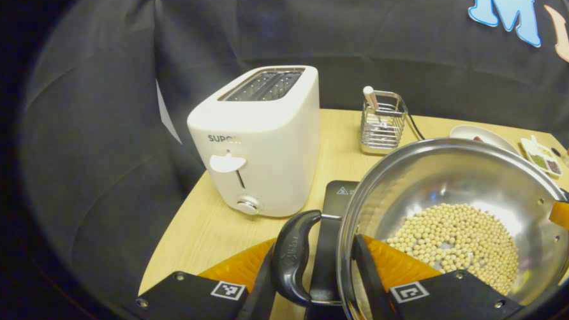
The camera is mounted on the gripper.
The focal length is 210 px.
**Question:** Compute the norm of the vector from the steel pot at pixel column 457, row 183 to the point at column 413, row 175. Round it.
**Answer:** The 3D distance between the steel pot at pixel column 457, row 183 and the point at column 413, row 175 comes to 3 inches.

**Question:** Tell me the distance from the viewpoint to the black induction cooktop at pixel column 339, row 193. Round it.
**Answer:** In camera coordinates, the black induction cooktop at pixel column 339, row 193 has a depth of 10 inches.

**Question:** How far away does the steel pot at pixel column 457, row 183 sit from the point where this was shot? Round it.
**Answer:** In this image, the depth of the steel pot at pixel column 457, row 183 is roughly 7 inches.

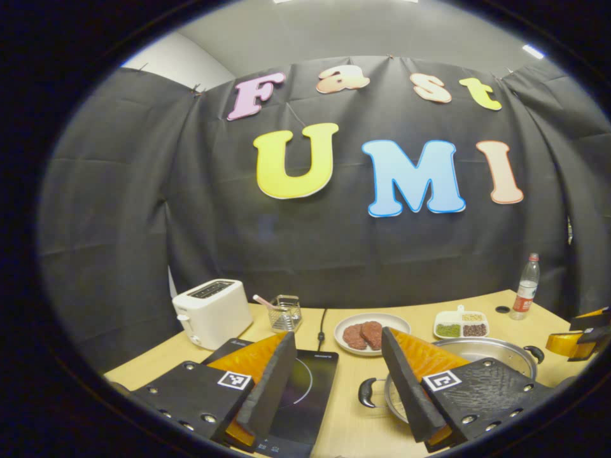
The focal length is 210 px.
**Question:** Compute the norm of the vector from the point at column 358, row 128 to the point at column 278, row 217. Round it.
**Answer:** The 3D distance between the point at column 358, row 128 and the point at column 278, row 217 comes to 20 inches.

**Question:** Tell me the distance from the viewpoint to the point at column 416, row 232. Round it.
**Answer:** In camera coordinates, the point at column 416, row 232 has a depth of 25 inches.

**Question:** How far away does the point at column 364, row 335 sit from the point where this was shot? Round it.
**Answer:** In this image, the depth of the point at column 364, row 335 is roughly 18 inches.

